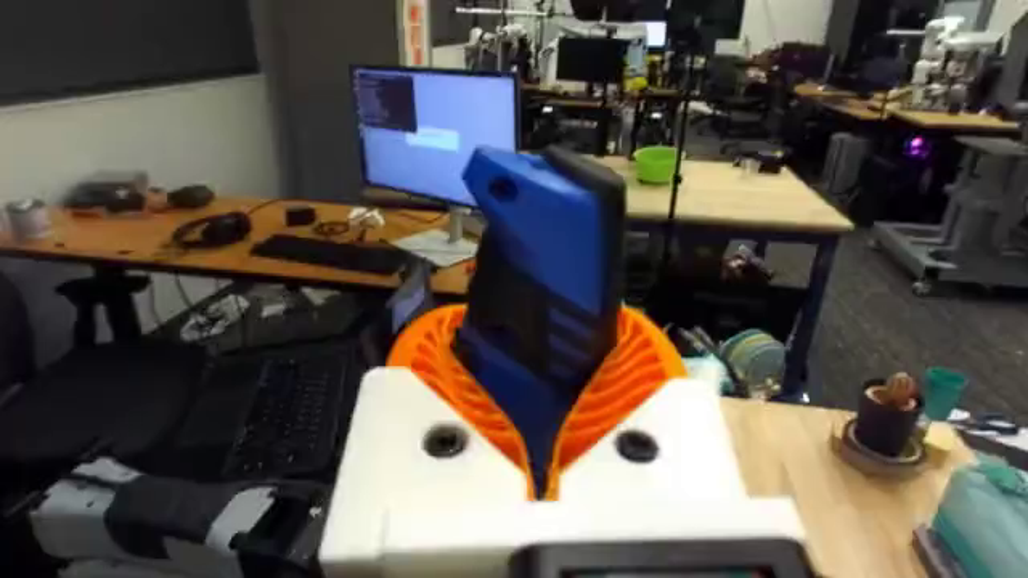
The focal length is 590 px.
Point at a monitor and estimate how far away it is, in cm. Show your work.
Location: (434, 113)
Edges: (430, 198), (437, 71)
Apparent size = sqrt((437 - 430)^2 + (198 - 71)^2) = 127 px
Actual size: about 33.5 cm
Distance from the camera = focal length * actual size / apparent size = 590 * 33.5 / 127 = 155.6 cm
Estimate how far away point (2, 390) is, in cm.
151.5
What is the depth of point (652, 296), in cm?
228.9
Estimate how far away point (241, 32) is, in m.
2.765
